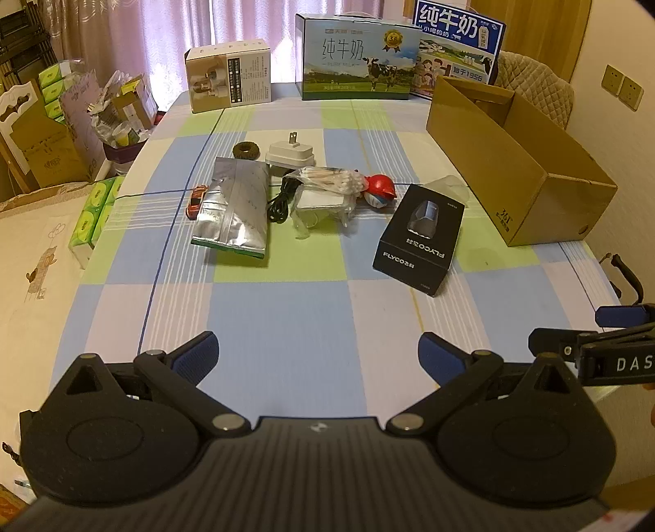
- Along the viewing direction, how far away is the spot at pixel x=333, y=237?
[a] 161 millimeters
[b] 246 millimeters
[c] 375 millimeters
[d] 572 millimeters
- c
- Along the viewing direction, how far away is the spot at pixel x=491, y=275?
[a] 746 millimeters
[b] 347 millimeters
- b
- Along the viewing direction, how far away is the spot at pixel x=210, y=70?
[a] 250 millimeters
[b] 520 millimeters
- b
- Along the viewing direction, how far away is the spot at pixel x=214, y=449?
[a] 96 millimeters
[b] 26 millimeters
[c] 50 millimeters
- c
